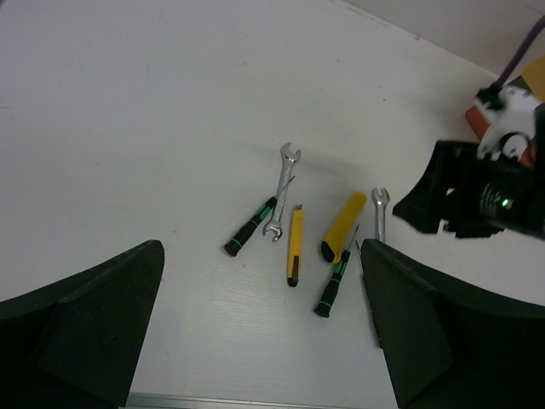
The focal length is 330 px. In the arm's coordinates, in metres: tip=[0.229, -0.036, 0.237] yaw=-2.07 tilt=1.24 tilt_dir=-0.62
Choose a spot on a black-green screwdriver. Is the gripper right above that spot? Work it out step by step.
Black-green screwdriver: pixel (247, 230)
Spot straight below the gripper: (194, 292)
Error right in the image ≈ 0.056 m
Error up in the image ≈ 0.074 m
Image right, in the arm's axes = (cos(yaw), sin(yaw)) = (cos(-2.07), sin(-2.07)) = (-0.479, -0.878)
Image up, in the arm's axes = (-sin(yaw), cos(yaw)) = (0.878, -0.479)
Move = error right * image right + error up * image up = 0.056 * (-0.479, -0.878) + 0.074 * (0.878, -0.479) = (0.038, -0.085) m
New position = tip + move = (0.229, -0.036) + (0.038, -0.085) = (0.267, -0.121) m
Distance to move = sqrt(0.038^2 + (-0.085)^2) = 0.093 m
Lined up (within 0.02 m)? 0.093 >= 0.02, so no
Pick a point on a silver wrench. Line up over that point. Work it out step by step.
Silver wrench: pixel (290, 158)
Spot straight below the gripper: (194, 292)
Error right in the image ≈ 0.119 m
Error up in the image ≈ 0.187 m
Image right, in the arm's axes = (cos(yaw), sin(yaw)) = (cos(-2.07), sin(-2.07)) = (-0.479, -0.878)
Image up, in the arm's axes = (-sin(yaw), cos(yaw)) = (0.878, -0.479)
Move = error right * image right + error up * image up = 0.119 * (-0.479, -0.878) + 0.187 * (0.878, -0.479) = (0.107, -0.194) m
New position = tip + move = (0.229, -0.036) + (0.107, -0.194) = (0.336, -0.230) m
Distance to move = sqrt(0.107^2 + (-0.194)^2) = 0.222 m
Lined up already (within 0.02 m)? 0.222 >= 0.02, so no
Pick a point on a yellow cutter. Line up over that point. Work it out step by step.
Yellow cutter: pixel (332, 244)
Spot straight below the gripper: (194, 292)
Error right in the image ≈ 0.173 m
Error up in the image ≈ 0.065 m
Image right, in the arm's axes = (cos(yaw), sin(yaw)) = (cos(-2.07), sin(-2.07)) = (-0.479, -0.878)
Image up, in the arm's axes = (-sin(yaw), cos(yaw)) = (0.878, -0.479)
Move = error right * image right + error up * image up = 0.173 * (-0.479, -0.878) + 0.065 * (0.878, -0.479) = (-0.026, -0.183) m
New position = tip + move = (0.229, -0.036) + (-0.026, -0.183) = (0.203, -0.219) m
Distance to move = sqrt((-0.026)^2 + (-0.183)^2) = 0.185 m
Lined up already (within 0.02 m)? 0.185 >= 0.02, so no
